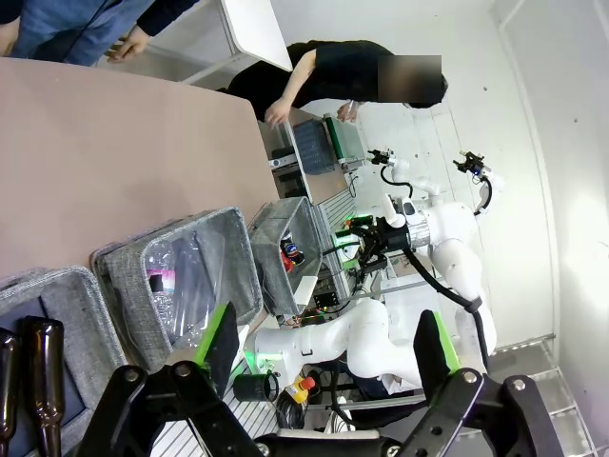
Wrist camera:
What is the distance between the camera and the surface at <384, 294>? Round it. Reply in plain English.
Looks like 80 inches.
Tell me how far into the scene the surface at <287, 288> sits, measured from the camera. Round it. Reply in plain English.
Around 31 inches.
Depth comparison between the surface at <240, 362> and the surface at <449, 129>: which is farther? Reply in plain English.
The surface at <449, 129> is further.
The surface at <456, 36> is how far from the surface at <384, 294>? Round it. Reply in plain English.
About 110 inches.
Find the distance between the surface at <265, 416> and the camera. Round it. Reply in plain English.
Its depth is about 38 inches.
